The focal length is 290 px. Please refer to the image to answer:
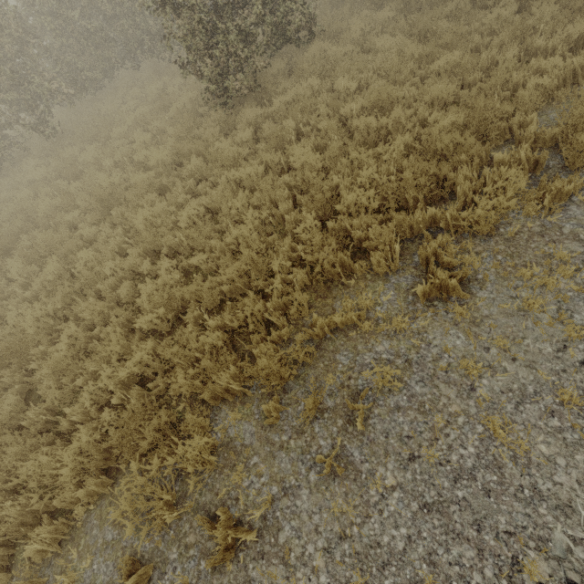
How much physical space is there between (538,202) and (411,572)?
4.58 metres

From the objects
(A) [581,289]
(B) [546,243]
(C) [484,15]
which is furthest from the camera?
(C) [484,15]

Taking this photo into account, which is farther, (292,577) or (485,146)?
(485,146)

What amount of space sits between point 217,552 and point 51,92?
634 inches

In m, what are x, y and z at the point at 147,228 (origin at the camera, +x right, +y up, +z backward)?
(-3.26, 1.43, -6.58)

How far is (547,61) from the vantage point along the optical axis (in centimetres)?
551

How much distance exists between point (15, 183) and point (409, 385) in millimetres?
15098

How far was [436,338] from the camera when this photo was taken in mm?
3553

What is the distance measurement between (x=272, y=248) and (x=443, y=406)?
359cm

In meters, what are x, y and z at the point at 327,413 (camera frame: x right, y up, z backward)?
(0.42, -1.44, -3.45)

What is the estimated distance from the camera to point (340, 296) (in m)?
4.39

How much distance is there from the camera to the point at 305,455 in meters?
3.28

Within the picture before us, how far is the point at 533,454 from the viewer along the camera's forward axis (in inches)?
107

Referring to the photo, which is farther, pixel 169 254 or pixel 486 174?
pixel 169 254

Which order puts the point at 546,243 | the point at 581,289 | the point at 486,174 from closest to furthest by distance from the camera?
the point at 581,289 → the point at 546,243 → the point at 486,174

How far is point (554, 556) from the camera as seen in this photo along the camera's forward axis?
2.34 m

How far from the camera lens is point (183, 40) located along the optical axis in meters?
7.26

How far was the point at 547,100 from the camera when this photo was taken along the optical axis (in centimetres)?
542

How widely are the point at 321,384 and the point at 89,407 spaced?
11.6 feet

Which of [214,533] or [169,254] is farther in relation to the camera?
[169,254]

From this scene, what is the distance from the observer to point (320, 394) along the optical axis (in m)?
3.32

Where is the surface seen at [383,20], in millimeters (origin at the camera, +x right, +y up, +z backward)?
(2839, 8404, -9039)

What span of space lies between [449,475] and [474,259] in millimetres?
2681
